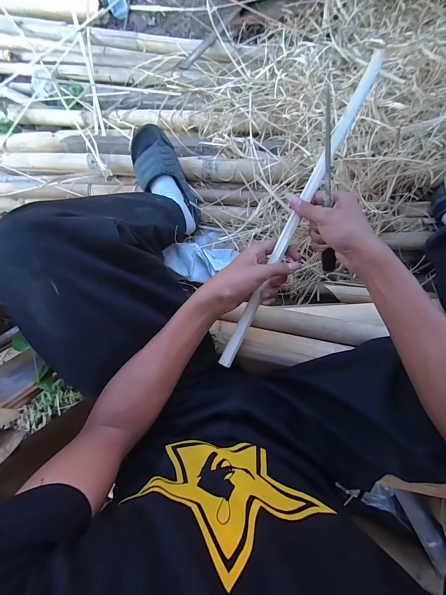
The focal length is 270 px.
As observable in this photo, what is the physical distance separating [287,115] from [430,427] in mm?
703

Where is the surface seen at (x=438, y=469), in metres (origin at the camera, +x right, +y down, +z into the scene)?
(0.245, 0.196, 0.302)

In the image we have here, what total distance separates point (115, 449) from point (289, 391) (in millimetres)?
244

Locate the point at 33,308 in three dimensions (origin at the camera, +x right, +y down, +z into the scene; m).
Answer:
(-0.217, 0.013, 0.304)

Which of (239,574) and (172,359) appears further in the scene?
(172,359)

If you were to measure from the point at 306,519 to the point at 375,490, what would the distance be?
65.6cm

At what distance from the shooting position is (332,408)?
1.219ft

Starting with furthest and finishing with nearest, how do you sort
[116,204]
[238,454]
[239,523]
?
[116,204] → [238,454] → [239,523]

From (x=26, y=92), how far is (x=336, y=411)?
60.45 inches

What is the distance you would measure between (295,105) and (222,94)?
0.250 meters

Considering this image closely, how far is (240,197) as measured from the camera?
0.685 metres

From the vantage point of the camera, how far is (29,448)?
0.547 metres

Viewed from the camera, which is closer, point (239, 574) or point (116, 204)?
point (239, 574)

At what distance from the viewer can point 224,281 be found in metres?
0.342

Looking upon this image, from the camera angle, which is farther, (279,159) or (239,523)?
(279,159)

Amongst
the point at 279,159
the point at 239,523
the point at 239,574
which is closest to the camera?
the point at 239,574

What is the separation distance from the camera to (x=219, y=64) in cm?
82.8

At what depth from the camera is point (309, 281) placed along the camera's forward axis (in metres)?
0.641

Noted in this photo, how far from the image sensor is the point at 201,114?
2.478 ft

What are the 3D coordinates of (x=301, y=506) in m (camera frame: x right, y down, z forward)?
(0.070, 0.185, 0.236)

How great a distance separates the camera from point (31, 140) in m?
0.899

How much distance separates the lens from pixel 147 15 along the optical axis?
3.659 feet

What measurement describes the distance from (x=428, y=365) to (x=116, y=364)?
0.373 meters
